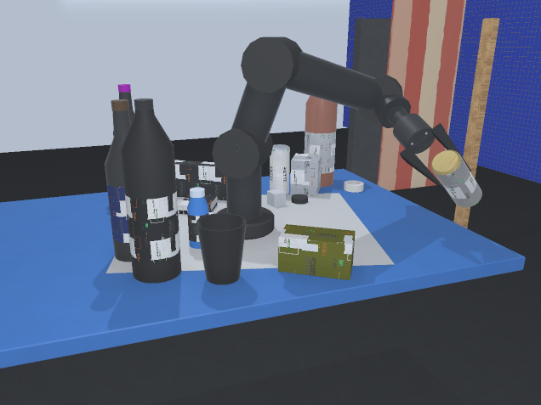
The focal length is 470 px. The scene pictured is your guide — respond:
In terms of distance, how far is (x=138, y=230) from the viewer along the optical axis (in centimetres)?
78.1

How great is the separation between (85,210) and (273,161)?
1.631ft

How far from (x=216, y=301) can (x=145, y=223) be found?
0.573ft

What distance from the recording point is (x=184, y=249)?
0.947 metres

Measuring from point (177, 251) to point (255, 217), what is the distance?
0.238 metres

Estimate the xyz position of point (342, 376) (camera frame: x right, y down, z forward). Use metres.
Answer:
(0.247, 0.601, 1.635)

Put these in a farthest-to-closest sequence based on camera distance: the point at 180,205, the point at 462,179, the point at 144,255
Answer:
the point at 180,205 > the point at 462,179 > the point at 144,255

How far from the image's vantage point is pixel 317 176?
4.133 feet

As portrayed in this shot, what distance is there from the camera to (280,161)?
1237 mm

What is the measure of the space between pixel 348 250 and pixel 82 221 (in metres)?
0.641

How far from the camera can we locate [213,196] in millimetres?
1191

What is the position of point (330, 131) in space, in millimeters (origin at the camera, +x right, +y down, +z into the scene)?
(165, -198, 1316)

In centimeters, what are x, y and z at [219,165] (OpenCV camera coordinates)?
(-10.4, -7.7, 96.1)

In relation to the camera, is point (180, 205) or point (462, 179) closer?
point (462, 179)

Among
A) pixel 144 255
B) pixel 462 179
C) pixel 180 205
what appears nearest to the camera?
pixel 144 255

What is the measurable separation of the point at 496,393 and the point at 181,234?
3.995 feet

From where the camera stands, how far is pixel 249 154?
36.91 inches

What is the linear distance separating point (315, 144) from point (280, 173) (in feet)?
0.498

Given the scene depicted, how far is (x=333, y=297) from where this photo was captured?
80.1 centimetres

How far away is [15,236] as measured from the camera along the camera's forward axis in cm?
100.0

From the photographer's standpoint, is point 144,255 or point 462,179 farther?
point 462,179

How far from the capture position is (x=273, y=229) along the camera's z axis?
1039 mm
